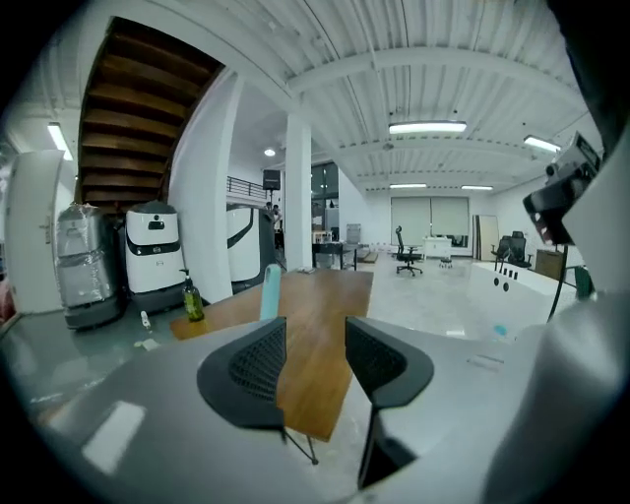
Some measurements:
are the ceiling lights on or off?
they're on
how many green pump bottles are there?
just one
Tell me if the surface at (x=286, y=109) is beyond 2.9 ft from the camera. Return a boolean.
true
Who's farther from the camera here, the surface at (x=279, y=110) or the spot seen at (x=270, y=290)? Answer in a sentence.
My answer is the surface at (x=279, y=110).
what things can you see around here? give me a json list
["wooden table", "pump bottle", "staircase", "office chairs", "ceiling lights", "white and black machines", "pillar", "gripper fingers"]
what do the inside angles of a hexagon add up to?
the interior angles of a hexagon add up to 720 degrees.
